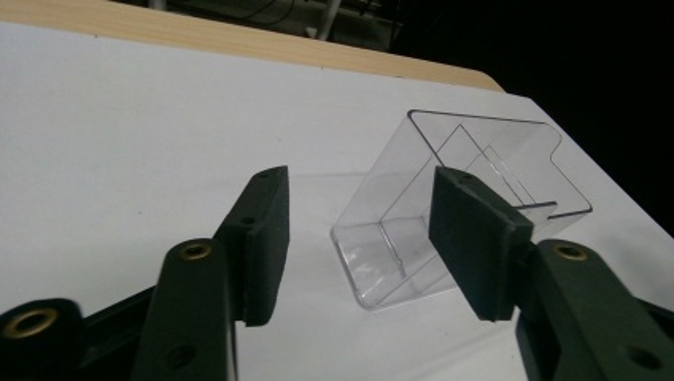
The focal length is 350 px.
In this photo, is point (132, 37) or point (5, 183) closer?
point (5, 183)

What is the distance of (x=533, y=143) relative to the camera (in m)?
0.23

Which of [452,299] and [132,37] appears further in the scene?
[132,37]

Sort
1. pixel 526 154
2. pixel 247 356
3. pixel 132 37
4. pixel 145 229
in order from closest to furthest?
pixel 247 356, pixel 145 229, pixel 526 154, pixel 132 37

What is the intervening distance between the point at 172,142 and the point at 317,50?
0.859 feet

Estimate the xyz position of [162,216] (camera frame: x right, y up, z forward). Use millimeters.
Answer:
(-99, -15, 194)

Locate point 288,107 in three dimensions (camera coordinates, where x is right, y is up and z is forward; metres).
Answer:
(-0.043, 0.074, 0.303)

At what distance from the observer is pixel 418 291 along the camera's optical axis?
212 millimetres

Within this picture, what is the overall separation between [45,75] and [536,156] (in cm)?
32.9

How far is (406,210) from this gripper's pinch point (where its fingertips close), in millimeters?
62

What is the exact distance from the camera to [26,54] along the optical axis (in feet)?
0.76

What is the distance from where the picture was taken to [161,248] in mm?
183

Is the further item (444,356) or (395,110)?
(395,110)

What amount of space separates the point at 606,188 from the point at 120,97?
0.56 m

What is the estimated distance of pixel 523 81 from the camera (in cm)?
96.9

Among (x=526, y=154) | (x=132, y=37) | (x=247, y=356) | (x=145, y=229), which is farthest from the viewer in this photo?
(x=132, y=37)

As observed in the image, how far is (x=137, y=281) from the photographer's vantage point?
0.17 metres

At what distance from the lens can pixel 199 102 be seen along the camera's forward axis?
10.41 inches

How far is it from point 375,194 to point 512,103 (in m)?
0.44

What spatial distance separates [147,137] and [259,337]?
148mm

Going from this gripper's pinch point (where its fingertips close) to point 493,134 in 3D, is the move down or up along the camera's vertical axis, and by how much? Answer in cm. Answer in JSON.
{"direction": "up", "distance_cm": 3.7}

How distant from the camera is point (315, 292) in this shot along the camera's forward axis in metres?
0.20

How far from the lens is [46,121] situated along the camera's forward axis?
205 mm

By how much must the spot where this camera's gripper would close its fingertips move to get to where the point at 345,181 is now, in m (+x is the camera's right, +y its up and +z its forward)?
(-0.003, 0.009, 0.158)

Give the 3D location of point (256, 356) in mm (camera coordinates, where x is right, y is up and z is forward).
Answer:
(-39, -81, 167)

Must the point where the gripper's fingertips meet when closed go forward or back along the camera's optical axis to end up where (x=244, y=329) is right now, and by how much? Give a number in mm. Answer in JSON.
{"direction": "forward", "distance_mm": 61}

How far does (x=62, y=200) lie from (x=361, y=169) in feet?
0.65
